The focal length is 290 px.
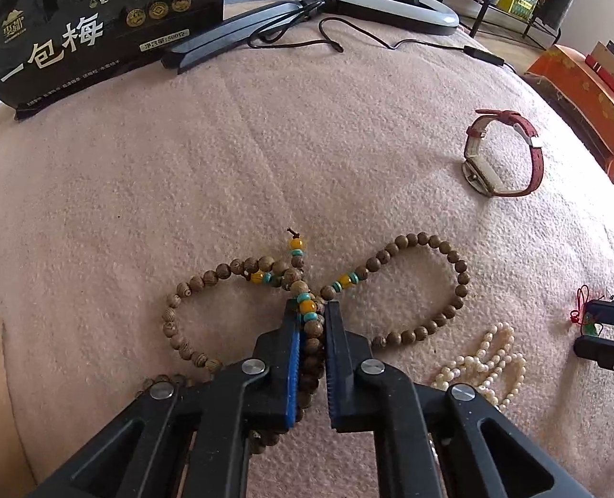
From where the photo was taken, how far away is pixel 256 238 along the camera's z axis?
0.443 ft

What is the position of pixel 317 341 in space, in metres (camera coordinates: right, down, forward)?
(0.004, 0.034, 0.104)

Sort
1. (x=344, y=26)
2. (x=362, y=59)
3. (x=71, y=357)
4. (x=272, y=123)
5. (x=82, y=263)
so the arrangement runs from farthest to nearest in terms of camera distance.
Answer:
(x=344, y=26), (x=362, y=59), (x=272, y=123), (x=82, y=263), (x=71, y=357)

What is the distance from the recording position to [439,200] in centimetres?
15.7

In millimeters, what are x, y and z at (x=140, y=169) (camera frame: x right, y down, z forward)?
(-96, -45, 146)

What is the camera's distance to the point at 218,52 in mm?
202

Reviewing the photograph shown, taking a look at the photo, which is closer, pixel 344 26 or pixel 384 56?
pixel 384 56

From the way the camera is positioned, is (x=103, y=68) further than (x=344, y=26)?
No

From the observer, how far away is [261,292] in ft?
0.406

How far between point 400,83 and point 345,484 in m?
0.272

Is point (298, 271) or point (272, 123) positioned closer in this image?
point (298, 271)

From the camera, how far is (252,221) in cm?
13.9

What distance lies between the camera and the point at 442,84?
223 mm

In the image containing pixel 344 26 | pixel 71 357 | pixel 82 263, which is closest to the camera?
pixel 71 357

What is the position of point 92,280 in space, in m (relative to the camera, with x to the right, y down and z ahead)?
(-0.105, 0.017, 0.116)

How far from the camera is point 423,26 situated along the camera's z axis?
0.276m

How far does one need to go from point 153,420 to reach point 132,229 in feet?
0.338

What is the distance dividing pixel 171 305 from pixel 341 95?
17.7 cm

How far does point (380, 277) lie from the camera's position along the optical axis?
133 mm

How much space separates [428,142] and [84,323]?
0.228 m

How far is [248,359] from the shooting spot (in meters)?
0.084

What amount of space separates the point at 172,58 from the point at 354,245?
19.8 centimetres

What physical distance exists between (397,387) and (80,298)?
0.140 m
